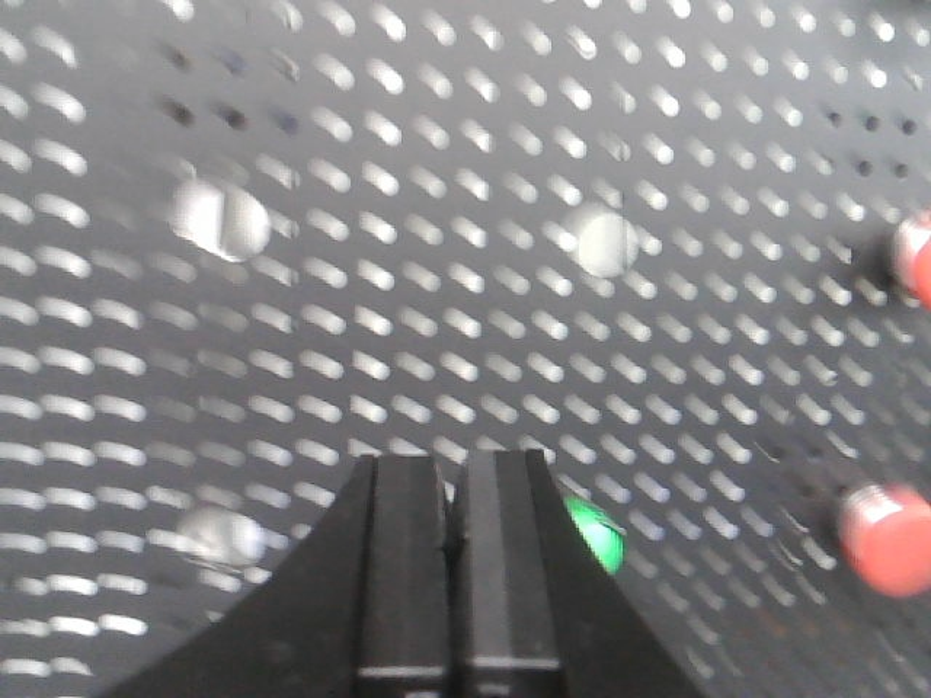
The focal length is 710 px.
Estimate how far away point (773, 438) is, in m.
0.287
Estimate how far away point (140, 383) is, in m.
0.238
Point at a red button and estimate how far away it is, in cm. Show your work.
Position in the image: (883, 519)
Endpoints: (885, 487), (885, 594)
Size in pixels = 594 - 487 = 107 px
Actual size ~ 4.2 cm
Distance = focal length * actual size / size in pixels = 710 * 4.2 / 107 = 27.9 cm
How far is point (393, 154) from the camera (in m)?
0.237
